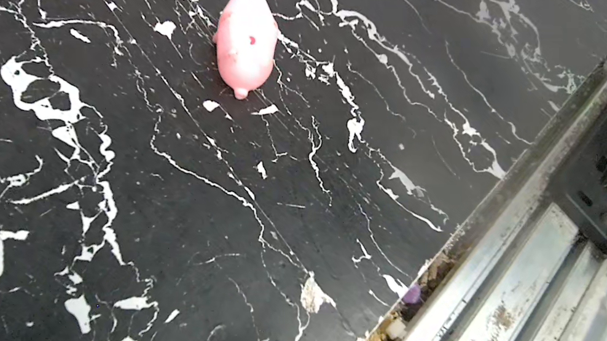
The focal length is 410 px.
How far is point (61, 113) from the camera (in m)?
0.195
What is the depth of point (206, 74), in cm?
22.5
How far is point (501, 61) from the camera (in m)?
0.301
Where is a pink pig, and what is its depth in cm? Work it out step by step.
Position in the image: (248, 30)
Opposite edges: (214, 38), (274, 48)
Apparent size = sqrt((274 - 214)^2 + (48 - 38)^2) = 61 px
Actual size: about 3.1 cm
Depth = focal length * actual size / apparent size = 410 * 3.1 / 61 = 20.8 cm
